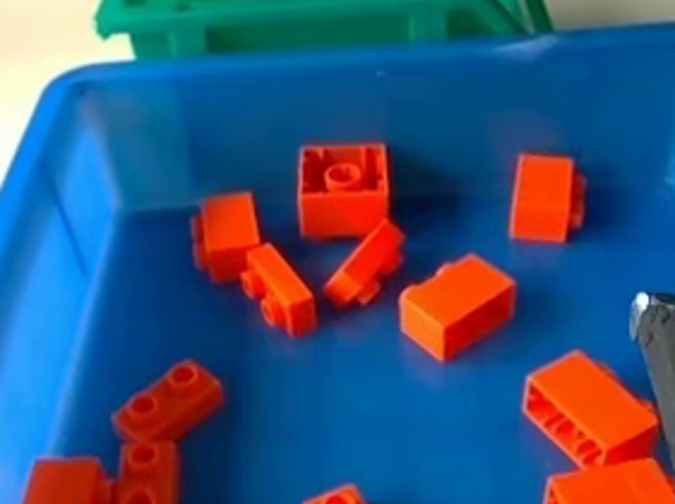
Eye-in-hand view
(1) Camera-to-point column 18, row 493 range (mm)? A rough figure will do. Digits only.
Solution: 244
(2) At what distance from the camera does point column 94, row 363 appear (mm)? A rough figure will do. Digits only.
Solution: 294
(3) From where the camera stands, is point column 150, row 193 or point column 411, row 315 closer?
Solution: point column 411, row 315
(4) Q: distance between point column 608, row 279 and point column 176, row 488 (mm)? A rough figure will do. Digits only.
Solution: 153
